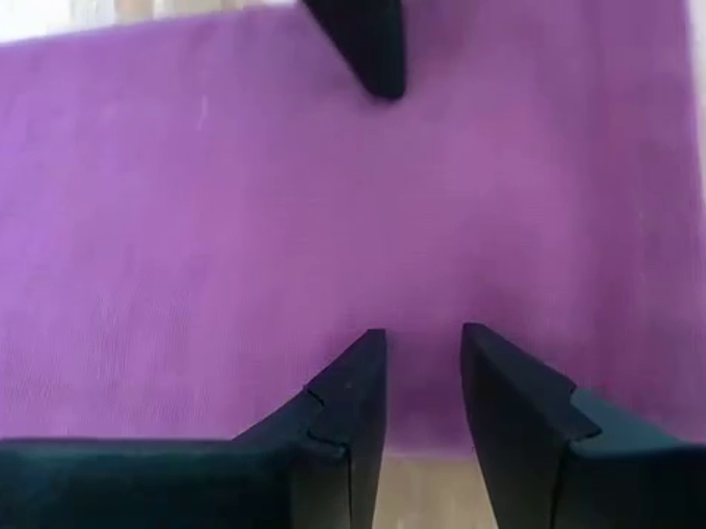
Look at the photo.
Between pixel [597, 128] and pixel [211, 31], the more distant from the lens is pixel [211, 31].
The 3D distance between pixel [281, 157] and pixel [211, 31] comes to 5 centimeters.
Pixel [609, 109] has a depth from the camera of 11 centimeters.
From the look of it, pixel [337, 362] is 9 centimeters from the camera.
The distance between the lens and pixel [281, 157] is 13 centimeters.
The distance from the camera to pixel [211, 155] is 13 centimeters.
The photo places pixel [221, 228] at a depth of 13 centimeters.
